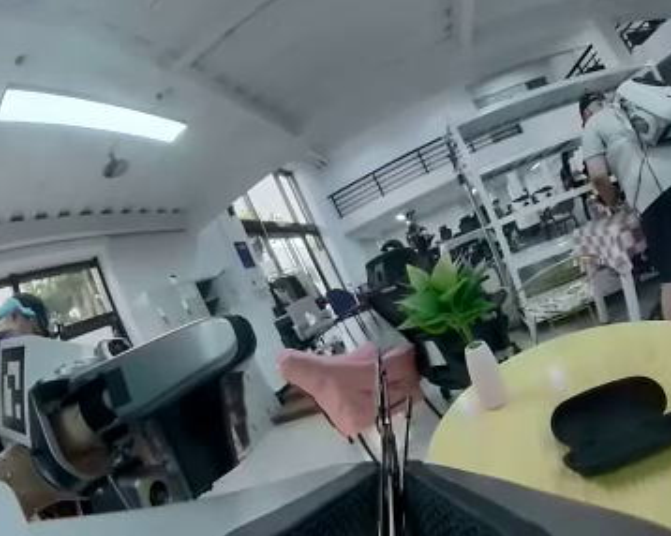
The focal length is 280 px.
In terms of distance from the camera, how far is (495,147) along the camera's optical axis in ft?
22.010

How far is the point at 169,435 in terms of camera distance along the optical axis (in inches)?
6.00

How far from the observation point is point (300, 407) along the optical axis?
295.5 centimetres

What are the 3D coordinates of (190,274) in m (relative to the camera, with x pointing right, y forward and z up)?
(-1.872, 3.610, -0.038)

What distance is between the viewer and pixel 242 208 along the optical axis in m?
5.397

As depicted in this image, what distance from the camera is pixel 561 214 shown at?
11.294 ft

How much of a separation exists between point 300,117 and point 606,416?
3.402m

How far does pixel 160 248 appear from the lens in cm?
337.6

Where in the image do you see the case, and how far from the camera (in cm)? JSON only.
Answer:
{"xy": [623, 418], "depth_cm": 21.5}

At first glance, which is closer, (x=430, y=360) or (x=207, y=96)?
(x=430, y=360)

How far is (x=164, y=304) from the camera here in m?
2.597

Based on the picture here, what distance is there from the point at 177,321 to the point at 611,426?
307.4cm

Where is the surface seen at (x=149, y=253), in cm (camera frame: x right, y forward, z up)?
(-219.0, 320.2, 22.8)

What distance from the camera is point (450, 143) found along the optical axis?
2542 millimetres

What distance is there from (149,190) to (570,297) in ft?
12.561

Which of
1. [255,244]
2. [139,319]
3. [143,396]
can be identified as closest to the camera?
[143,396]

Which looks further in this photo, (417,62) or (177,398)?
(417,62)

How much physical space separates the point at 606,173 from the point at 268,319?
3856mm
